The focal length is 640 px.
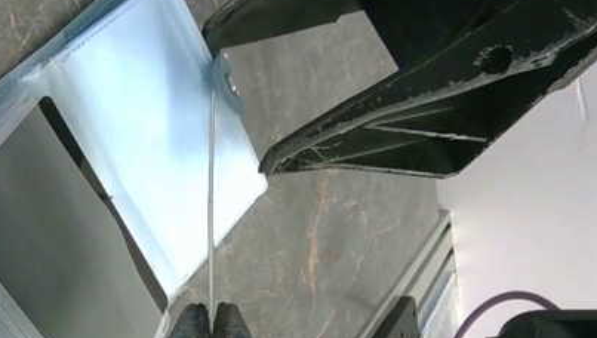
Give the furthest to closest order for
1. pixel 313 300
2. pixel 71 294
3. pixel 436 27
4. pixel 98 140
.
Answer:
pixel 313 300 → pixel 436 27 → pixel 98 140 → pixel 71 294

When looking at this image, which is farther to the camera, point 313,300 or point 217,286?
point 313,300

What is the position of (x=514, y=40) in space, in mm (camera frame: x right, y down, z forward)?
(63, -37, 202)

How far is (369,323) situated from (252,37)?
0.879 feet

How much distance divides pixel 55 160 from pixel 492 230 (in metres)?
0.61

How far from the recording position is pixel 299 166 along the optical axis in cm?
22.6

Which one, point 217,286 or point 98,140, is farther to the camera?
point 217,286

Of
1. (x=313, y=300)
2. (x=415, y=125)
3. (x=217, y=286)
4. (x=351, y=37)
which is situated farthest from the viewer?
(x=351, y=37)

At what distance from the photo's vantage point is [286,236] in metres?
0.34

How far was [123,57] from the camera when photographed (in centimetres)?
21.0

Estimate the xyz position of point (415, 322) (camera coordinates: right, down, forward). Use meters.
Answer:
(0.095, 0.128, 0.536)

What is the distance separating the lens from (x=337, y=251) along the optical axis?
0.41 metres

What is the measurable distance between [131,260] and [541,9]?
14.3cm

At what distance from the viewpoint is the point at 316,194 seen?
38.5 cm

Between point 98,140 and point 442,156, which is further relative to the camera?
point 442,156

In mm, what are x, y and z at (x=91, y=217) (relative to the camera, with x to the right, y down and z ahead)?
(-61, 14, 182)

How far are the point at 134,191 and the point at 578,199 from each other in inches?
22.48

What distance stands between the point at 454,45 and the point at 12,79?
0.13 metres

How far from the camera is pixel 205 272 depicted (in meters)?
0.27

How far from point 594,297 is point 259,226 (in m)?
0.51

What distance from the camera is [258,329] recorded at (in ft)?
1.00

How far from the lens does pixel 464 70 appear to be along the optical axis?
0.21m

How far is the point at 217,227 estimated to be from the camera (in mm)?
251
